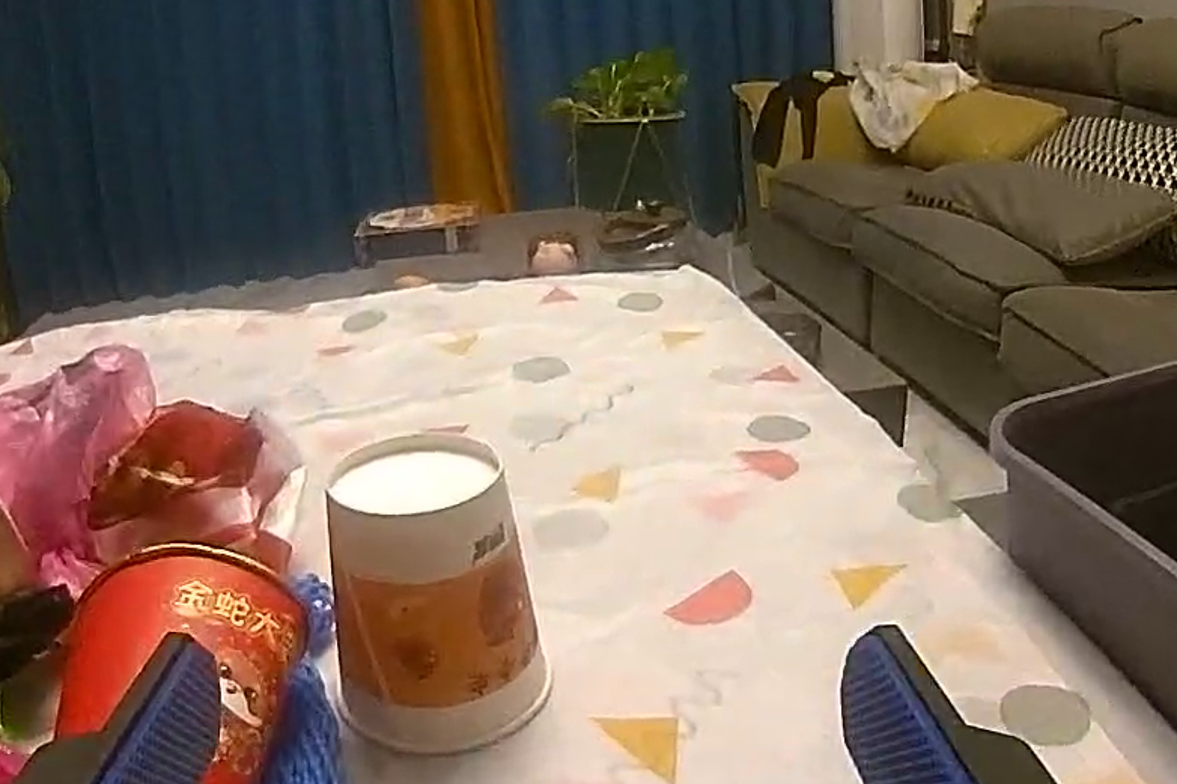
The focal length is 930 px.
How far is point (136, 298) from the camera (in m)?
3.309
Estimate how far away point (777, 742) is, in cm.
26.1
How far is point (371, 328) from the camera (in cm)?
65.5
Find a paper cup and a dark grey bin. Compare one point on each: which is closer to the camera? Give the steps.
Paper cup: at (443, 664), depth ≈ 26.2 cm
Dark grey bin: at (1171, 488), depth ≈ 36.4 cm
Depths: 26.2 < 36.4
Closer to the camera: paper cup
